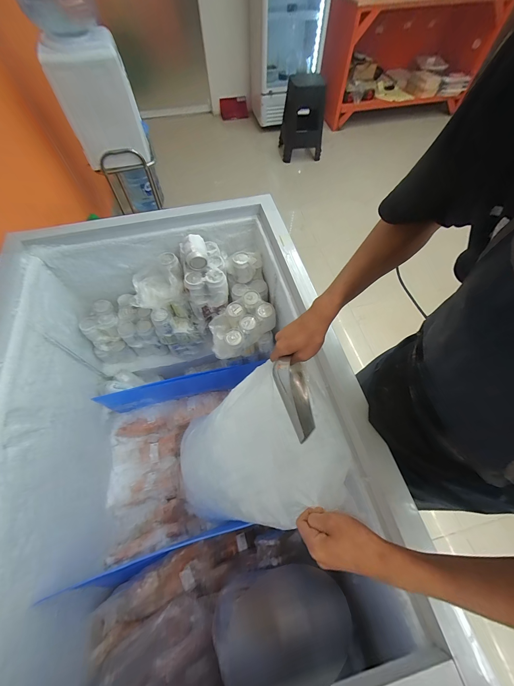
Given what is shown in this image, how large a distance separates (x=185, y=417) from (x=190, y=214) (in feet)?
2.330

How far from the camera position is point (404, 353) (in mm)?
430

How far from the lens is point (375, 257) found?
37.2cm

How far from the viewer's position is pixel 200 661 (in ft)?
2.056

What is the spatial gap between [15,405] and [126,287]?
1.710 ft

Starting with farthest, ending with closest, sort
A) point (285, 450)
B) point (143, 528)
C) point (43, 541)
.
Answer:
point (143, 528) → point (43, 541) → point (285, 450)

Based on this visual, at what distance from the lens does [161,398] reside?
0.974 meters

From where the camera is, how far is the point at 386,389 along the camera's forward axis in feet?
1.455

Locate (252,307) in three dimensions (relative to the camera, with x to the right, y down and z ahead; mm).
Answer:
(-16, -111, 794)

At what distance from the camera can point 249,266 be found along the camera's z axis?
2.692 feet

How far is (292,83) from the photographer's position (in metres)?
2.042

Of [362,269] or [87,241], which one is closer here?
[362,269]

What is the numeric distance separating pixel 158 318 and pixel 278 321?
0.388m

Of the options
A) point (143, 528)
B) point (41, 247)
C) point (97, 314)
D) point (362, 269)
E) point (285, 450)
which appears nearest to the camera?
point (362, 269)

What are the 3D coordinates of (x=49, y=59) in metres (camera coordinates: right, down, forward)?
(-0.739, -1.008, 0.893)

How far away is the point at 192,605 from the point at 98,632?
0.827 feet

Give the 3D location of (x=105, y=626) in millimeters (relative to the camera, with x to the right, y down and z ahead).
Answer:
(-408, 764, 678)

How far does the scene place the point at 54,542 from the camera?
618mm

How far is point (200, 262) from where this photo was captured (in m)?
0.755

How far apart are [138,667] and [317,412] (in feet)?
2.550

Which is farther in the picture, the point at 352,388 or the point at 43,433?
the point at 43,433

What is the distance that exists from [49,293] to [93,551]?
30.99 inches

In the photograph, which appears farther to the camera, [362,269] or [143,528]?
[143,528]
